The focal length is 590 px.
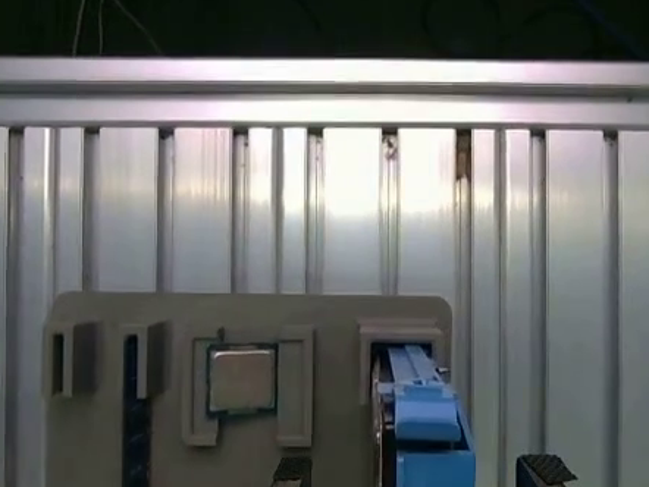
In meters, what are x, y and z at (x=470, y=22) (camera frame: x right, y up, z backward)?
(0.289, 0.436, -1.133)

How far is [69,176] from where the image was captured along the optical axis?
324mm

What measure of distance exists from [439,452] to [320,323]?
6.08 inches

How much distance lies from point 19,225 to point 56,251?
0.025 metres

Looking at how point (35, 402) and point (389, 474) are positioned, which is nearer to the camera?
point (389, 474)

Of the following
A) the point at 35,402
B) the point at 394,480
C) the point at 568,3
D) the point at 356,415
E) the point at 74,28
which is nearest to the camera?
the point at 394,480

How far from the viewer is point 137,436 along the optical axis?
0.291 meters

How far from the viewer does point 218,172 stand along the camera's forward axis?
0.319 meters

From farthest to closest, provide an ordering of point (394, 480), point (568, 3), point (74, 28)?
point (74, 28) → point (568, 3) → point (394, 480)

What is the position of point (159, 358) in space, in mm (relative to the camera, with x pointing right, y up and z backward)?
(-82, -58, -299)

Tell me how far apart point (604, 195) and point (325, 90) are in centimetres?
16.2

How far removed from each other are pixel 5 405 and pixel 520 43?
1.092 meters

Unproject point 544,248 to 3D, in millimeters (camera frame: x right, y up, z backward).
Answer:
(119, -3, -306)

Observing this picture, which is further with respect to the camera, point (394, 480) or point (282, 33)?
point (282, 33)

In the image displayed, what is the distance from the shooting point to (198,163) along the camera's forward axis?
0.320 m

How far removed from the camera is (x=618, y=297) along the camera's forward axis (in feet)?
0.988

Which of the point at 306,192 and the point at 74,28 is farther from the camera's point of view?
the point at 74,28

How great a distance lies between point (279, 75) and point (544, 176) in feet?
0.499

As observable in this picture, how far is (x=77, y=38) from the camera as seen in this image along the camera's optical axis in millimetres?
1200

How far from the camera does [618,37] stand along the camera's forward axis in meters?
1.115

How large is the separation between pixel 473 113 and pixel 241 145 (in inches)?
5.00

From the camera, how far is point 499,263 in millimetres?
308

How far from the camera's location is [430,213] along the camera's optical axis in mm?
310
